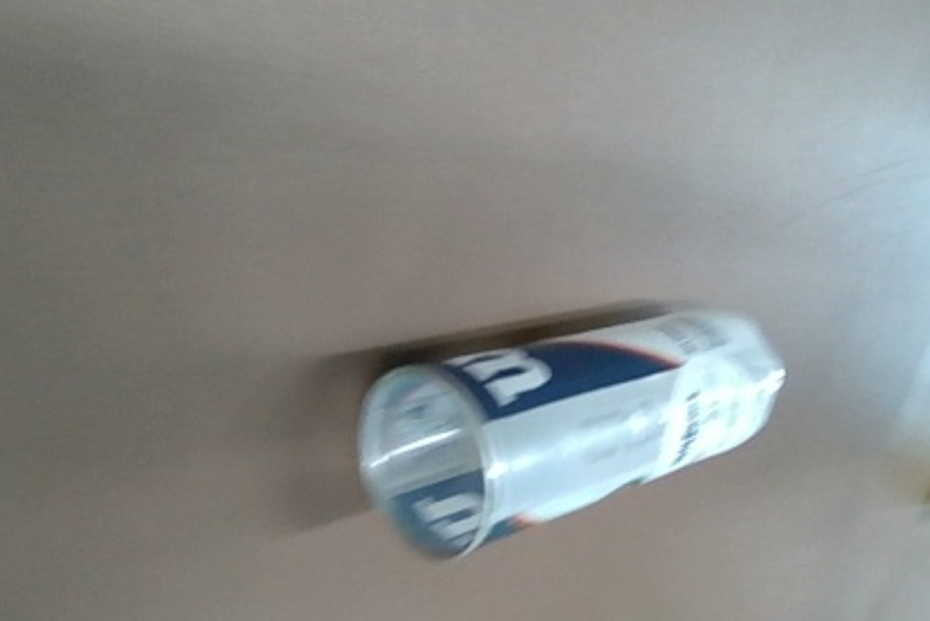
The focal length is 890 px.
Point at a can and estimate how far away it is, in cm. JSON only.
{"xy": [566, 429], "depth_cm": 34.3}
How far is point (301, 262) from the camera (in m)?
0.309
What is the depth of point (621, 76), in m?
0.382
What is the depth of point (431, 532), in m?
0.357
